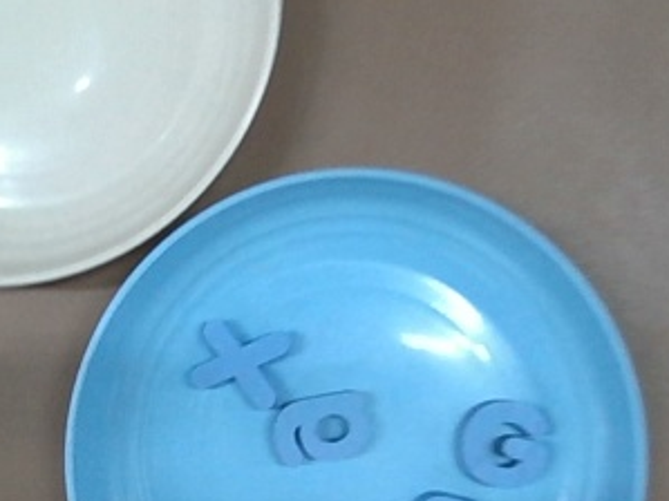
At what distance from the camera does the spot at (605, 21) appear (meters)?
0.333 m
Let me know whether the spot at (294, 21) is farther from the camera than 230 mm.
yes
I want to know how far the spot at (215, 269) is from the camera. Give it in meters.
0.316 m
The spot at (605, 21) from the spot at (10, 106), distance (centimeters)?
22.7 cm
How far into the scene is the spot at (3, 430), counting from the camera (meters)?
0.323 m
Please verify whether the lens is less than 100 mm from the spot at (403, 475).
no
